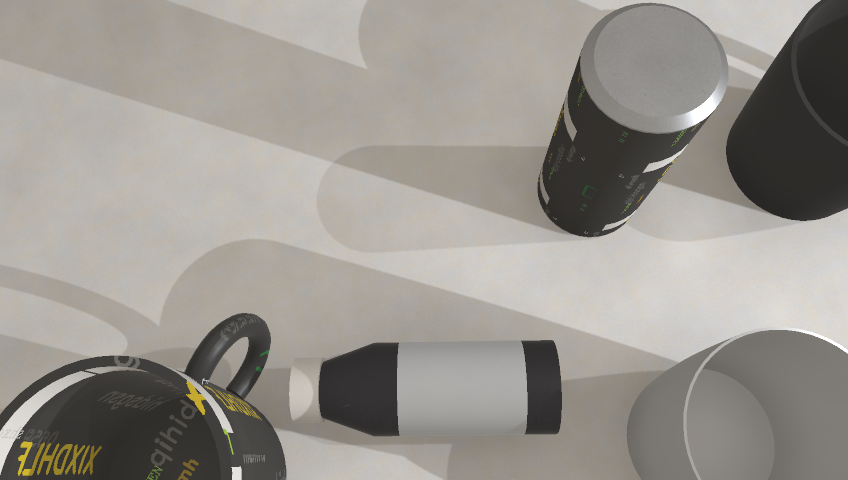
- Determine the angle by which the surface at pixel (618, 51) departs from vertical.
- approximately 90 degrees
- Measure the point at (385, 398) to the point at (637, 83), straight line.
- approximately 0.167 m
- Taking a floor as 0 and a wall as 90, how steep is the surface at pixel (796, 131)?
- approximately 87 degrees
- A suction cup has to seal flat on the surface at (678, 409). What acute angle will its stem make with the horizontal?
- approximately 0 degrees
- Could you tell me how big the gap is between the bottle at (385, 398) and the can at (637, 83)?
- approximately 0.060 m
